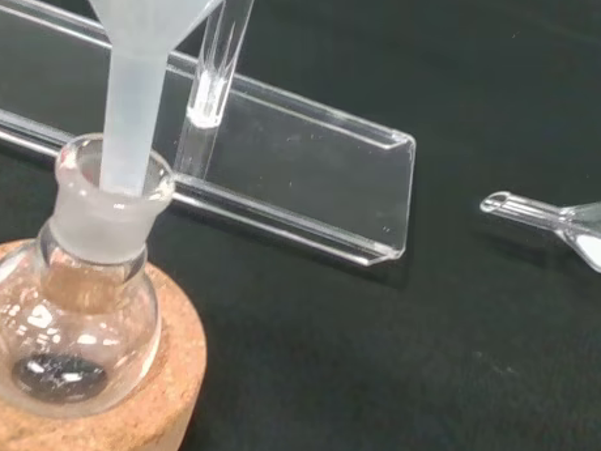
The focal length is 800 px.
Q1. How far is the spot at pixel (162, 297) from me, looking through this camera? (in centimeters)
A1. 24 centimeters

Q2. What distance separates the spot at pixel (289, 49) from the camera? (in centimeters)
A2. 45 centimeters

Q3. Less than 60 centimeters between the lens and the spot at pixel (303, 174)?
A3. yes

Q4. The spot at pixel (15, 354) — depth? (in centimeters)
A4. 20 centimeters

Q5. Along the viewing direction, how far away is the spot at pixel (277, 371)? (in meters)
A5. 0.27 meters

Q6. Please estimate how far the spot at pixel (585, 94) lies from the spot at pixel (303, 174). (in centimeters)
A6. 26 centimeters

